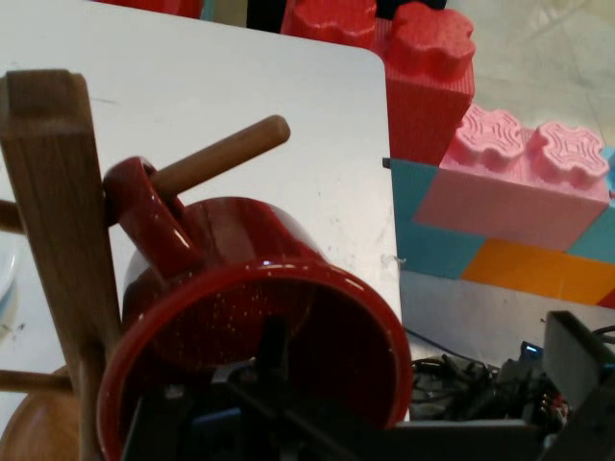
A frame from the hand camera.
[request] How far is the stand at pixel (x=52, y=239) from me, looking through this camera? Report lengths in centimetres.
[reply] The z-distance from the camera to the stand at pixel (x=52, y=239) is 16.8 cm.
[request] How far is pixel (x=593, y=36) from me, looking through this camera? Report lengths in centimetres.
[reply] The z-distance from the camera to pixel (x=593, y=36) is 197.6 cm.
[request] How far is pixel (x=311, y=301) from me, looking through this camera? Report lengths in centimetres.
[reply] The z-distance from the camera to pixel (x=311, y=301) is 25.6 cm.
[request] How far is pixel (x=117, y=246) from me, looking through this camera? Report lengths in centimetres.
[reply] The z-distance from the camera to pixel (x=117, y=246) is 48.8 cm.
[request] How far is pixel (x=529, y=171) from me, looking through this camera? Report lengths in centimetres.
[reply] The z-distance from the camera to pixel (x=529, y=171) is 95.3 cm.
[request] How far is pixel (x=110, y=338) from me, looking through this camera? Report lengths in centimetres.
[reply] The z-distance from the camera to pixel (x=110, y=338) is 21.5 cm.
